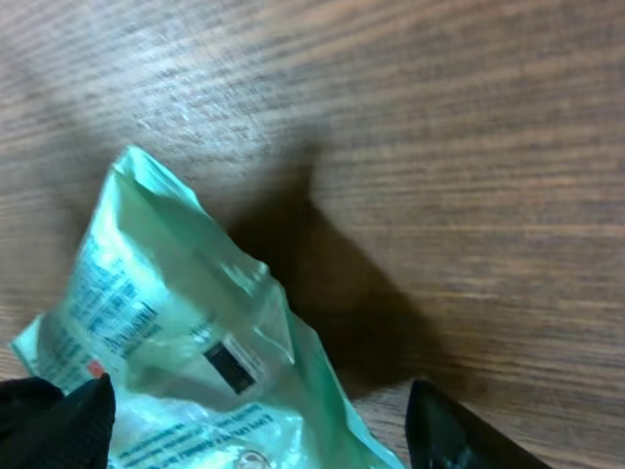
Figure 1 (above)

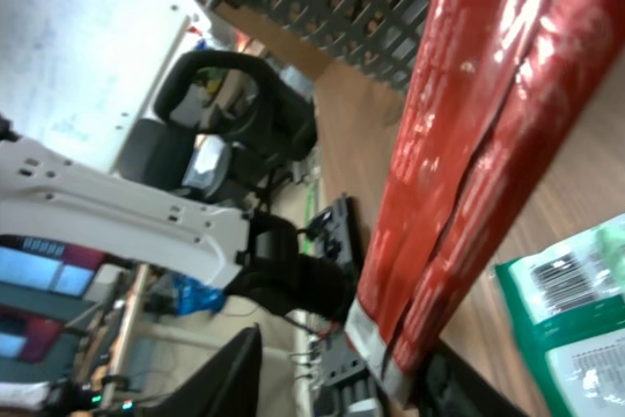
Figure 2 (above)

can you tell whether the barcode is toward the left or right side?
right

